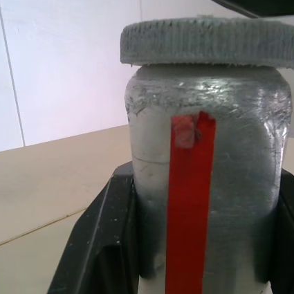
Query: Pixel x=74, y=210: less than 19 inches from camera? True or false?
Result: True
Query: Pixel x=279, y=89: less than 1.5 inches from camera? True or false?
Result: False
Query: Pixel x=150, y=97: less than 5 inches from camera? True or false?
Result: True
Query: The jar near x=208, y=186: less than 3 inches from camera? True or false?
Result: True
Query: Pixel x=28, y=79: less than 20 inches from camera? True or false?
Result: False
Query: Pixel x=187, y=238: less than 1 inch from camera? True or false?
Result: False
